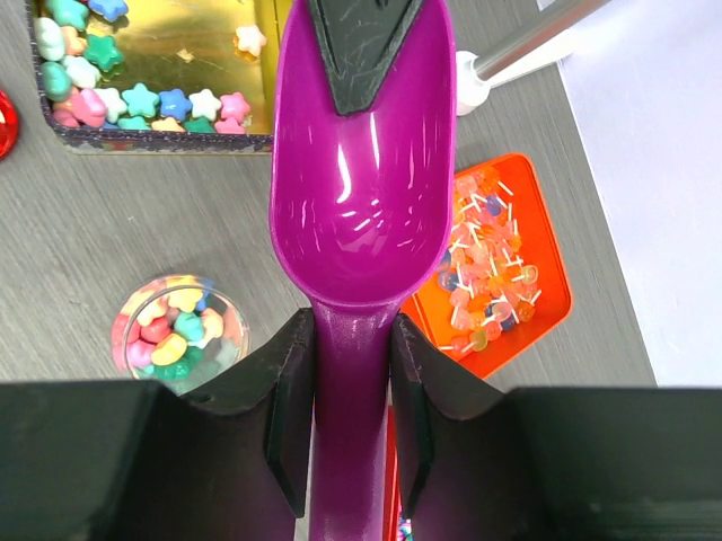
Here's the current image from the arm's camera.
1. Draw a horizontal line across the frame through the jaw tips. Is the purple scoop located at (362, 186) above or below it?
above
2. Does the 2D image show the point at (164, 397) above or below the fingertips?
below
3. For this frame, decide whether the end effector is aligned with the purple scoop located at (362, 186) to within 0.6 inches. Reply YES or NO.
NO
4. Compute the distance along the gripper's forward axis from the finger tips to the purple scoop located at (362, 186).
1.4 inches
